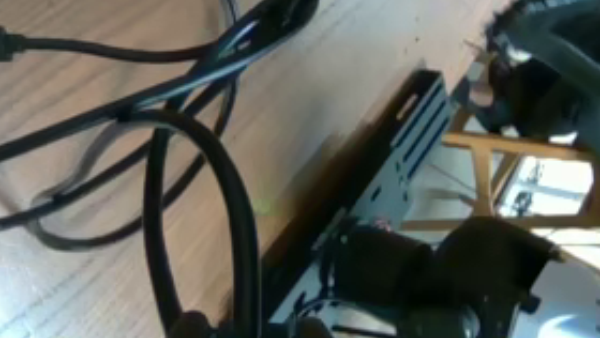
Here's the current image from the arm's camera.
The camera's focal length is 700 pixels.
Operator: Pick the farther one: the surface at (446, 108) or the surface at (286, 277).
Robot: The surface at (446, 108)
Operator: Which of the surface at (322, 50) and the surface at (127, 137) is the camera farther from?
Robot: The surface at (322, 50)
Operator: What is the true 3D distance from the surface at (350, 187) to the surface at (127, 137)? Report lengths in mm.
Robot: About 221 mm
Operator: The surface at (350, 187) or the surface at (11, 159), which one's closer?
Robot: The surface at (11, 159)
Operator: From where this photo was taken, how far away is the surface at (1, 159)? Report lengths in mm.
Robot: About 319 mm
